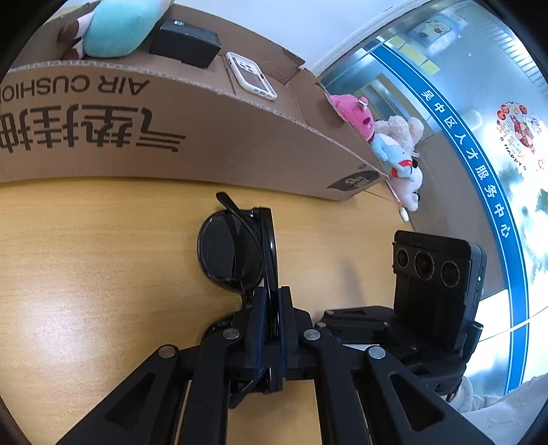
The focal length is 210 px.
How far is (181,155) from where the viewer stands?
0.385ft

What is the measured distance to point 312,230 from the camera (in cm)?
23.3

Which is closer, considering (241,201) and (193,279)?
(193,279)

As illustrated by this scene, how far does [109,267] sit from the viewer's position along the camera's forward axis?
9.2cm

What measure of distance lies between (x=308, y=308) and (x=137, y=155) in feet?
0.588

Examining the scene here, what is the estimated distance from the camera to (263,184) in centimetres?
19.0

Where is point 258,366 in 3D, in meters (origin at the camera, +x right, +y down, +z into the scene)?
(-0.006, 0.046, 0.064)

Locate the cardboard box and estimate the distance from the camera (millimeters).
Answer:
(205, 136), 109 millimeters

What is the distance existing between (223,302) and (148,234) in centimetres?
6.7

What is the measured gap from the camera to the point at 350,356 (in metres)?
0.067

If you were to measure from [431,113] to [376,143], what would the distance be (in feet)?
1.362

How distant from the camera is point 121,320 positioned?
8.6cm

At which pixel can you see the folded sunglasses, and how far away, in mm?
(236, 249), 147 mm

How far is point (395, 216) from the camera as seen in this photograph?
548 millimetres

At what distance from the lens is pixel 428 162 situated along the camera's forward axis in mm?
648

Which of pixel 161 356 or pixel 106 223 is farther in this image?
pixel 106 223

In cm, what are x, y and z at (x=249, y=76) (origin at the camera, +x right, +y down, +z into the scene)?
(-4.6, -29.1, 29.9)

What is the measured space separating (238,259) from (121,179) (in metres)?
0.104

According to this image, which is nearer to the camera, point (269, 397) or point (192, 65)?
point (269, 397)
